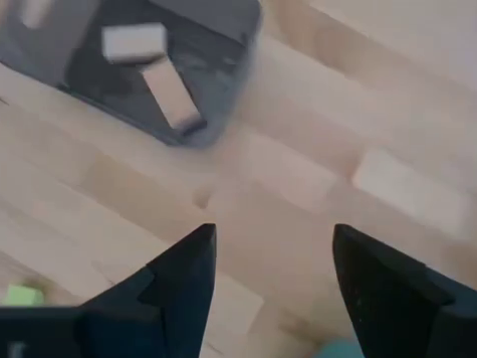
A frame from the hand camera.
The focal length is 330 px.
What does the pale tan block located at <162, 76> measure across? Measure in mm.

30 millimeters.

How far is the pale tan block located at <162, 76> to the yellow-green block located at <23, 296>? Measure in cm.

26.1 centimeters.

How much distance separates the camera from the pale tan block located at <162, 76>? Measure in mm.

306 millimeters.

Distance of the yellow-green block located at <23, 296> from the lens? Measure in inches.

12.8 inches.

